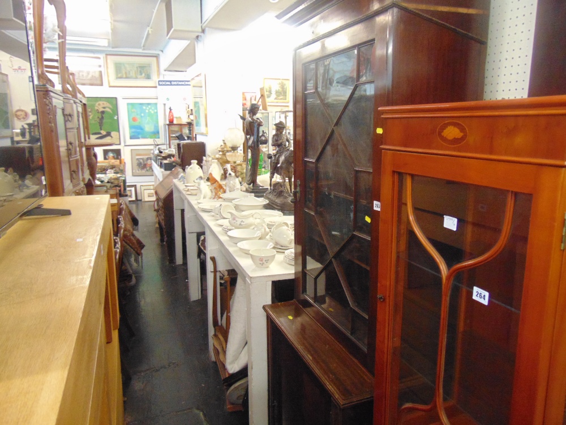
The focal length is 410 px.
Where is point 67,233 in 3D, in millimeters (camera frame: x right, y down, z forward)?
(-602, 59, 1152)

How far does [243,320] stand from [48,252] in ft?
4.94

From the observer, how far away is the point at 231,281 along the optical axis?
3117 mm

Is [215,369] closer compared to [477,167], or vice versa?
[477,167]

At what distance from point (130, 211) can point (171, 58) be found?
12.3 ft

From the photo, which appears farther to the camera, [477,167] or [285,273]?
[285,273]

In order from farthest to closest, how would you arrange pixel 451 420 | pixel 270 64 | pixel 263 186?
pixel 270 64 → pixel 263 186 → pixel 451 420

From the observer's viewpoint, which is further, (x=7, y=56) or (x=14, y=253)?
(x=7, y=56)

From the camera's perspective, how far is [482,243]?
2.59 feet

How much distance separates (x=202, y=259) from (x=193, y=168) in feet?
3.90

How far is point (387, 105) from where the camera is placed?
3.49 ft

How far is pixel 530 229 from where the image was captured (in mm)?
638

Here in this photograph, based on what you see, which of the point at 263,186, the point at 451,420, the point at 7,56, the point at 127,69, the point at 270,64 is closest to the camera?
the point at 451,420

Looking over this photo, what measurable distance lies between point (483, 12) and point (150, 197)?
30.7ft

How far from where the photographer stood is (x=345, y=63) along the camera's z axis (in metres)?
1.27

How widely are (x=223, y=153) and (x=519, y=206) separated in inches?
164

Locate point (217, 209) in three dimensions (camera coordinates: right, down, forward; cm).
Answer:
(-48, -2, 301)

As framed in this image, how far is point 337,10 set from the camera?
1261 mm

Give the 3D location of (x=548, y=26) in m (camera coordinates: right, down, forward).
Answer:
(0.68, -0.48, 1.06)

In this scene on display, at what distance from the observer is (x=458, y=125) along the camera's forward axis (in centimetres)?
74

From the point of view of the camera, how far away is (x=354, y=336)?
1.37 meters

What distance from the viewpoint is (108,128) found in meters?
9.53

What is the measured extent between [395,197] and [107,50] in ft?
32.9
